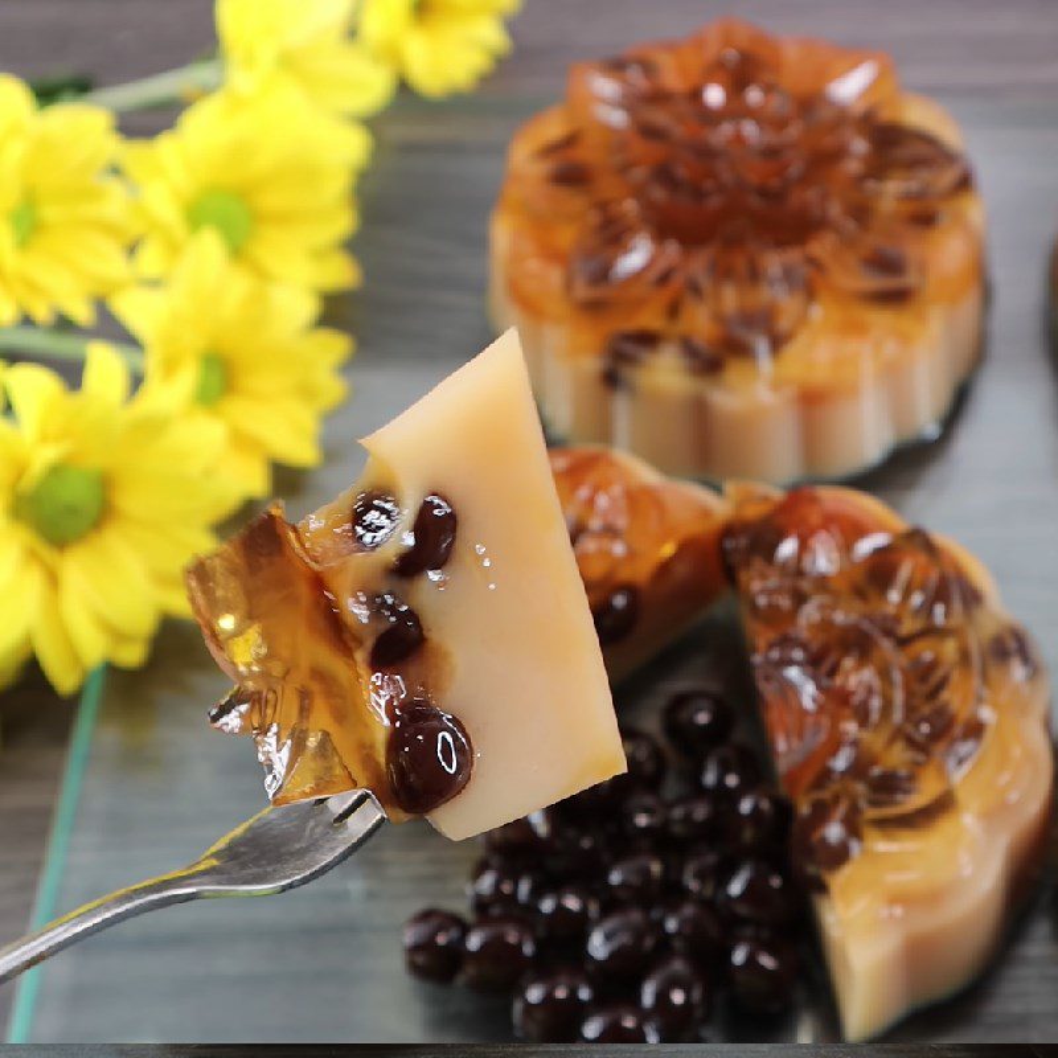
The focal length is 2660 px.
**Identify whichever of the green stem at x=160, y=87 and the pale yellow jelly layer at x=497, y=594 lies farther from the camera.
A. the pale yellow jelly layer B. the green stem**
B

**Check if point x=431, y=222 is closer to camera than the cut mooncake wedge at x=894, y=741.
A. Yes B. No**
B

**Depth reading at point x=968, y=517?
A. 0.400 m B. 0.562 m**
A

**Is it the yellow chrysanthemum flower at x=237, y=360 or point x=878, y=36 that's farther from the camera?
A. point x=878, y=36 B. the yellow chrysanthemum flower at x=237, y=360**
A

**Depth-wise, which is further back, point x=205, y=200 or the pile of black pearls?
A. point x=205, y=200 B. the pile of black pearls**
A

